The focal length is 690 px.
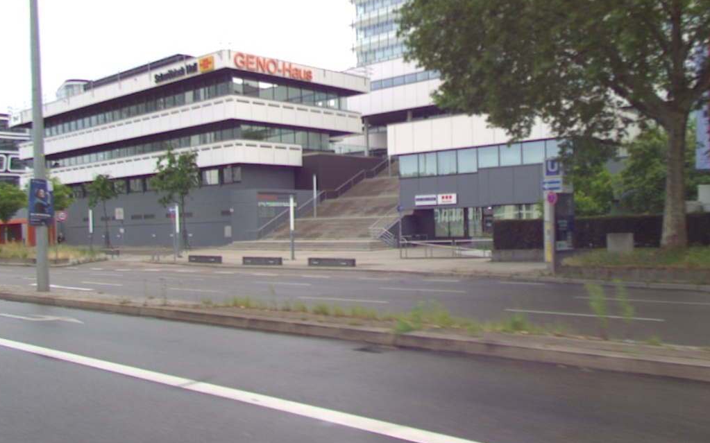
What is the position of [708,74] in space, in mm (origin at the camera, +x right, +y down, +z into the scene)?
(9783, -3956, 18899)

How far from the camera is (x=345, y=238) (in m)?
55.3

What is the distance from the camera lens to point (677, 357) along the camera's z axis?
7047 mm

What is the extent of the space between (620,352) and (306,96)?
2684 inches

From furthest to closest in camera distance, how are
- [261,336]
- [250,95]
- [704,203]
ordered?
[250,95]
[704,203]
[261,336]

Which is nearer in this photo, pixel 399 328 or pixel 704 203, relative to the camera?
pixel 399 328

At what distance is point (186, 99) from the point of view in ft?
242

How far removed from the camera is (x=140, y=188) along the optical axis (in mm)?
77759

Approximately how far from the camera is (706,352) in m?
7.48

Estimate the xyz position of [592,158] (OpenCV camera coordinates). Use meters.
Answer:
(7.02, -1.82, 20.27)

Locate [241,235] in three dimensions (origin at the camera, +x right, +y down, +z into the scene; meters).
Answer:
(-10.30, 1.24, 63.35)

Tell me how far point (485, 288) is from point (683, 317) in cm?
840

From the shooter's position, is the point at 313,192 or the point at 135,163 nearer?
the point at 313,192

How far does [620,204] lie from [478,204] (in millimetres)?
12416

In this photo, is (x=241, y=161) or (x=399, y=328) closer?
(x=399, y=328)

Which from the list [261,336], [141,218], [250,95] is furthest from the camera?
[141,218]

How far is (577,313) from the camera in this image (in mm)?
13546

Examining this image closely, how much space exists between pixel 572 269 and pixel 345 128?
53.7 m

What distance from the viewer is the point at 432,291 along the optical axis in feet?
63.6

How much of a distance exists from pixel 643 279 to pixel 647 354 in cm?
1270

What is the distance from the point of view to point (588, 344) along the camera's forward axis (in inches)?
319

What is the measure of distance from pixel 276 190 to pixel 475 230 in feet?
79.1

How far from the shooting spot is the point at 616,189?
110 ft
